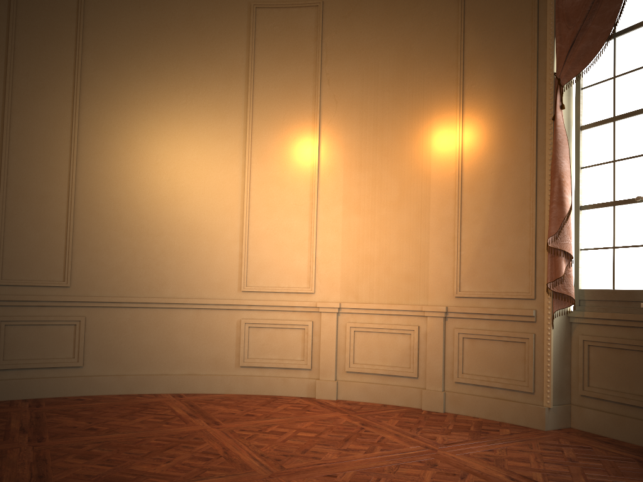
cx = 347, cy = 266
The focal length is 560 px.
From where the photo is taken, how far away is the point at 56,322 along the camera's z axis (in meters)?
4.90

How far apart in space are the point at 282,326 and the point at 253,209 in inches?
45.3

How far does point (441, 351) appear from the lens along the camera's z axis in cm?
470

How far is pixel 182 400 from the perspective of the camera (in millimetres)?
4895

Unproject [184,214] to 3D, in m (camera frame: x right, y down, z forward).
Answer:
(-1.54, -0.49, 5.30)

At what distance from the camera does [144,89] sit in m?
5.26

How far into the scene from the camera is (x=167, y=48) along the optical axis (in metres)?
5.33

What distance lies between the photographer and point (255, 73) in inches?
213

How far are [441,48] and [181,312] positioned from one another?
3.37 meters

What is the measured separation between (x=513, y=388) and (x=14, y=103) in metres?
4.79

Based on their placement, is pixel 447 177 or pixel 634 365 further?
pixel 447 177

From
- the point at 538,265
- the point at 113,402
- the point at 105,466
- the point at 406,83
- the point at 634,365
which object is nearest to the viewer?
the point at 105,466

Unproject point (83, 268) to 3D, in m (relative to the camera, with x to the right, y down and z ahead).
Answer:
(-2.38, 0.02, 5.02)

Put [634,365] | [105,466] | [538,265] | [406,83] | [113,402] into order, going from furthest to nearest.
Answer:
[406,83] → [113,402] → [538,265] → [634,365] → [105,466]

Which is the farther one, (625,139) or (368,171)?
(368,171)

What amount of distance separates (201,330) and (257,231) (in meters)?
1.08

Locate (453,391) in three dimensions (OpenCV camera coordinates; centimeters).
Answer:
(89, 105, 467)

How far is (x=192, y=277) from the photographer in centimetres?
529

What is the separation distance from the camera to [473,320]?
4.60 metres

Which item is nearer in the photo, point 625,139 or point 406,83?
point 625,139

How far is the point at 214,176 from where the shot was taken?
211 inches

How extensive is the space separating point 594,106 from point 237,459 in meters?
3.57

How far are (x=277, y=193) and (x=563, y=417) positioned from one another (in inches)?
124
